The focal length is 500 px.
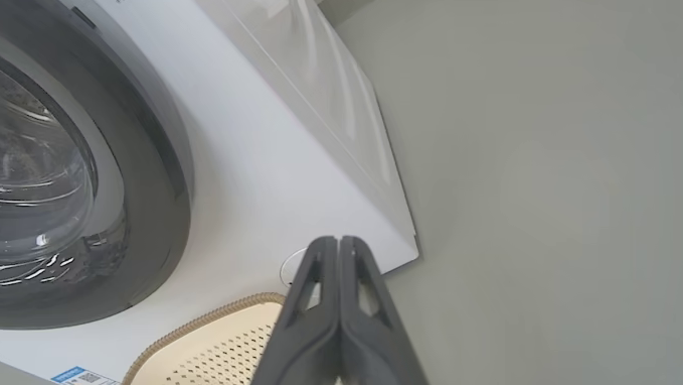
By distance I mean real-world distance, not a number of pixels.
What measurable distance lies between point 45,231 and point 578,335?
58.1 cm

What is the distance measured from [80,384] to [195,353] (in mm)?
266

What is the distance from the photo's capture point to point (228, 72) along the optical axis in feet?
1.416

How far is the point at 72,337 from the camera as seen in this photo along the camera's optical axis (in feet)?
2.208

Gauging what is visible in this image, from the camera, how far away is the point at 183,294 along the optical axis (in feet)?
2.080

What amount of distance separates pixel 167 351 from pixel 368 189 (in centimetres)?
34.9

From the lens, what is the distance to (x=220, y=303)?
65.4 centimetres

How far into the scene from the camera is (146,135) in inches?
15.89

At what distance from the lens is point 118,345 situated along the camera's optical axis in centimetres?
69.8

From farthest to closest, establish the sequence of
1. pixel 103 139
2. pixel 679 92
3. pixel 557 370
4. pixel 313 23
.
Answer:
1. pixel 313 23
2. pixel 679 92
3. pixel 557 370
4. pixel 103 139

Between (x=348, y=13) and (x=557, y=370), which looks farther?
(x=348, y=13)

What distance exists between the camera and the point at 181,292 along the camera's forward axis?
0.631 metres

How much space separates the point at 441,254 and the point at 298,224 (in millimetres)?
203

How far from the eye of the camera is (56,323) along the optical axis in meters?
0.588

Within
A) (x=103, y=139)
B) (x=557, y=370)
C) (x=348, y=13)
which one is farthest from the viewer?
(x=348, y=13)

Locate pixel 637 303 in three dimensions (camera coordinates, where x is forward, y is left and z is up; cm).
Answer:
(48.5, -28.6, -10.8)

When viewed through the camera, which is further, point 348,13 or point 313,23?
point 348,13

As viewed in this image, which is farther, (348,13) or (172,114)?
(348,13)

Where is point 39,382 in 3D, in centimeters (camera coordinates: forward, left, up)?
(101.6, 65.0, -40.7)

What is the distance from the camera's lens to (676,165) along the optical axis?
54.9 cm

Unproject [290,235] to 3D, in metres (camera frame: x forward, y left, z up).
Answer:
(0.579, 0.062, -0.051)

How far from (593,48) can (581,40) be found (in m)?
0.031

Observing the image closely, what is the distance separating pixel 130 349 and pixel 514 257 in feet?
1.806
